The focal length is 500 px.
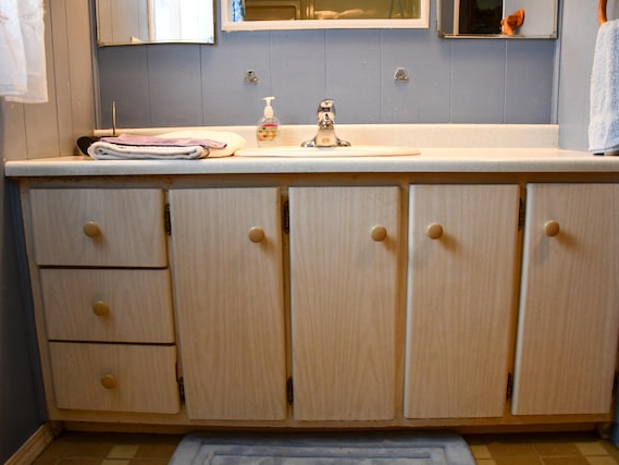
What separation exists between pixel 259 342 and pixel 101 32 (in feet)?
3.49

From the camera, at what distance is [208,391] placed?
3.85 ft

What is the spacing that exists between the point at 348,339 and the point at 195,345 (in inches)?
13.9

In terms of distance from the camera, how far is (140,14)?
150 cm

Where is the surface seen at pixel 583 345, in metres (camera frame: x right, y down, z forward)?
(0.62, 0.26, 1.13)

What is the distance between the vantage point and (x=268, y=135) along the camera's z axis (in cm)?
147

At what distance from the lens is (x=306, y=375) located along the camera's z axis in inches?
45.5

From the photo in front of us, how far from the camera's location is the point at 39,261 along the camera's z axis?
1.14m

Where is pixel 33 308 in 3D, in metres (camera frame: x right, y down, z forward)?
(-0.65, 0.18, 1.18)

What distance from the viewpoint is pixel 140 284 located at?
113cm

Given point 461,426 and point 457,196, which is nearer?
point 457,196

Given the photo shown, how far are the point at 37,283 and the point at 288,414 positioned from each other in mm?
661

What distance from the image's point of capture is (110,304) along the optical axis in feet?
3.75

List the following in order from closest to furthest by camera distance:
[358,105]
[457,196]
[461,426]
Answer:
[457,196], [461,426], [358,105]

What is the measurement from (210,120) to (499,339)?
1.04 meters

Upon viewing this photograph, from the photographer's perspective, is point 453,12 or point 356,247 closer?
point 356,247

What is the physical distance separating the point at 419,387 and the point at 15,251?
3.21 ft

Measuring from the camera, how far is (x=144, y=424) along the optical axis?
1266 mm

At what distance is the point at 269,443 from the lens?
122 cm

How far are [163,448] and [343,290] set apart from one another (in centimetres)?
61

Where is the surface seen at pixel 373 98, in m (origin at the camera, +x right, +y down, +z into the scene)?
(0.20, -0.41, 1.51)

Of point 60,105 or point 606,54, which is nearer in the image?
point 606,54

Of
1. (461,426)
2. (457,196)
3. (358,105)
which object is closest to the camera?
(457,196)
